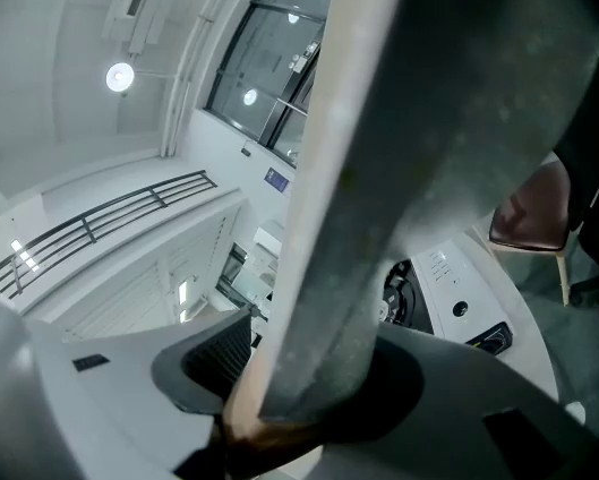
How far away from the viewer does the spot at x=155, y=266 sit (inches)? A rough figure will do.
95 inches
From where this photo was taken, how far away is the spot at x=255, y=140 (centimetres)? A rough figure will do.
294 centimetres
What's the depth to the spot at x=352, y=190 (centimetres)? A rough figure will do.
7 centimetres
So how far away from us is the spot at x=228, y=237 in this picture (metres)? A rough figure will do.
4.14 metres
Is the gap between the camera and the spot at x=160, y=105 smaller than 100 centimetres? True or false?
false
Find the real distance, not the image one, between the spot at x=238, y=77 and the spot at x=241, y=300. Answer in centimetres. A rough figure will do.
645 centimetres
